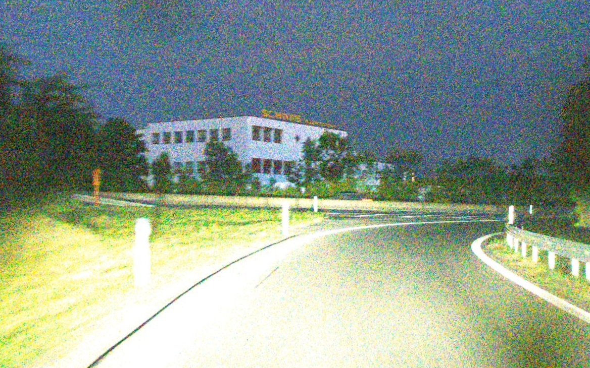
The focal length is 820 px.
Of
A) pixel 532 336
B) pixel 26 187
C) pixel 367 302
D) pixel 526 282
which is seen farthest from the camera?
pixel 26 187

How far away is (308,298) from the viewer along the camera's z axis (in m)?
11.6

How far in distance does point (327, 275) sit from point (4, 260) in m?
5.58

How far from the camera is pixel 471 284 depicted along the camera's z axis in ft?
46.3

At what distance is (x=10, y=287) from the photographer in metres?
12.1

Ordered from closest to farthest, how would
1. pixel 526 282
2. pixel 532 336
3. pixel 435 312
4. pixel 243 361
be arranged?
pixel 243 361 < pixel 532 336 < pixel 435 312 < pixel 526 282

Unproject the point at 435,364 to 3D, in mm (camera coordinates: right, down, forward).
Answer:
(1268, 1556, 7322)

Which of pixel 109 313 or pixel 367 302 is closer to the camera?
pixel 109 313

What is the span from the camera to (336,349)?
794 centimetres

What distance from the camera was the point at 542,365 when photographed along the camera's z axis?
24.5 ft

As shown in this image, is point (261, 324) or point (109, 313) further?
point (109, 313)

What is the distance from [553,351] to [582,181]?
14973 mm

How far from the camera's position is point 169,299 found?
11.4m

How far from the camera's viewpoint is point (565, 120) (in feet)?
72.0

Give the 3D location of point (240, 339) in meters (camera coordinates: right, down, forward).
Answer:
(-0.55, 1.49, 8.24)

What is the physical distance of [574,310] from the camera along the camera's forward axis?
37.0 feet

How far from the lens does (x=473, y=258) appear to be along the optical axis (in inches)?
791

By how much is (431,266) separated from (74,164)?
8.43 meters

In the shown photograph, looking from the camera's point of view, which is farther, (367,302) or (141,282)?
(141,282)

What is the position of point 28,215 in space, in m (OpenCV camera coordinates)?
(-5.95, 0.67, 18.46)

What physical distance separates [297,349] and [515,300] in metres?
5.35

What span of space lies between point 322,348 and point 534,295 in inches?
242

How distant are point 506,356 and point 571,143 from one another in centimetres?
1517
